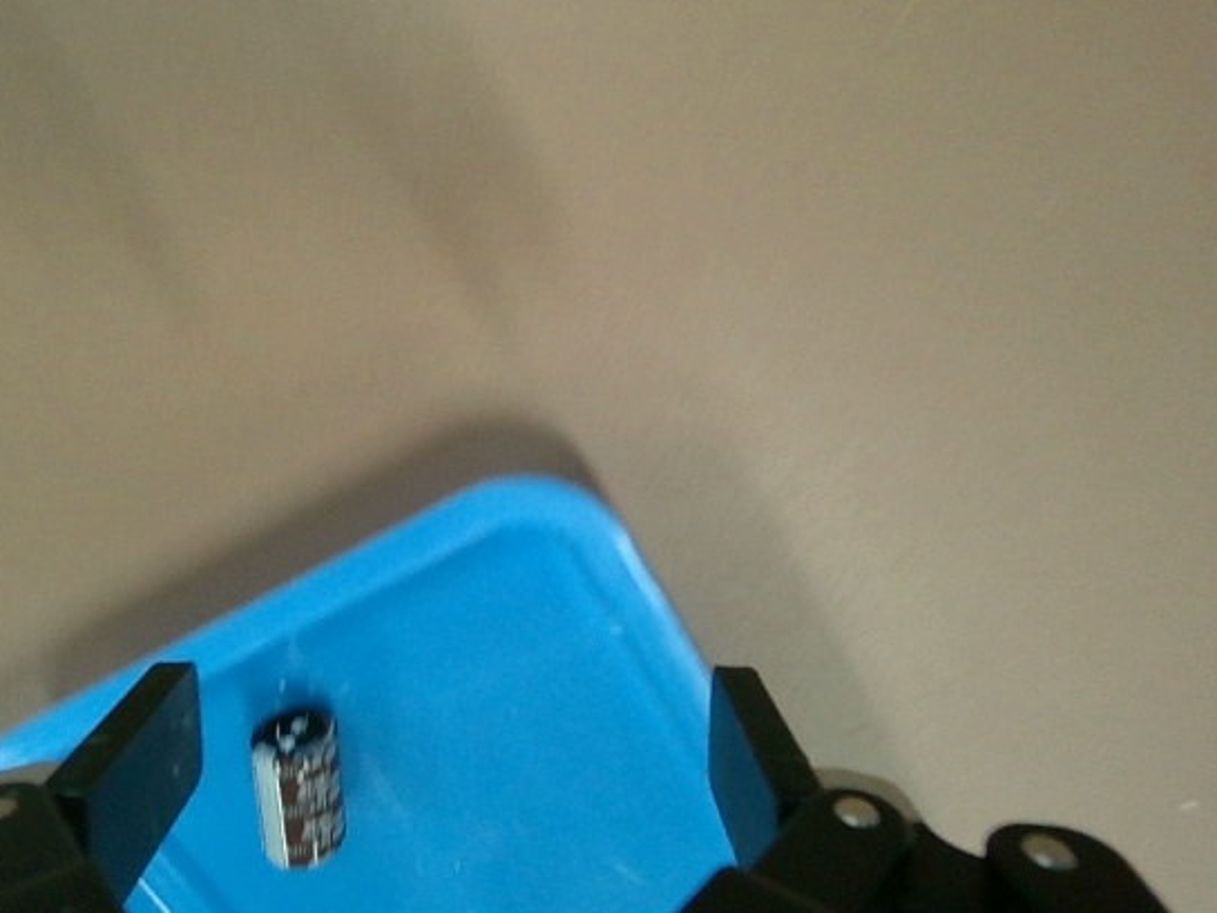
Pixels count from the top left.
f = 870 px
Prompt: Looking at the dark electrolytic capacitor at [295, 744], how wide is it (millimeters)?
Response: ~29 millimeters

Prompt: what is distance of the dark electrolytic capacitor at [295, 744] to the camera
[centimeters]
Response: ~30.6 centimeters

